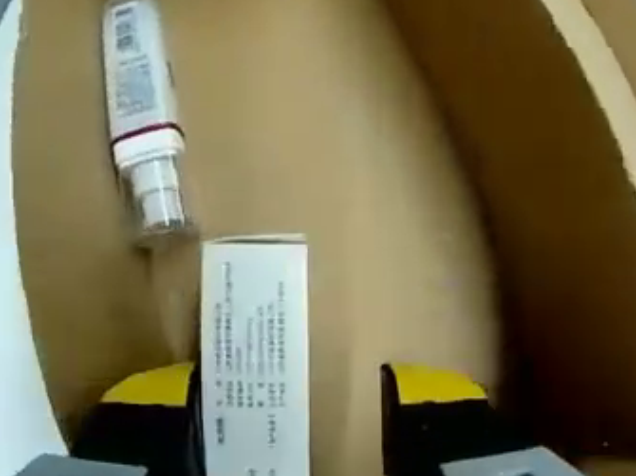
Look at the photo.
From the camera's viewpoint, is the small white carton located at (255, 418) closer in than the white tube located at (139, 114)? Write 1 for yes and 0 for no. 1
Say the depth of the spot at (490, 110). Report lengths in millimeters. Just the number. 139
Camera distance of the spot at (281, 450)? Report lengths in millimeters. Just the number. 92
The spot at (118, 363) — depth? Report lengths in millimeters. Just the number. 104
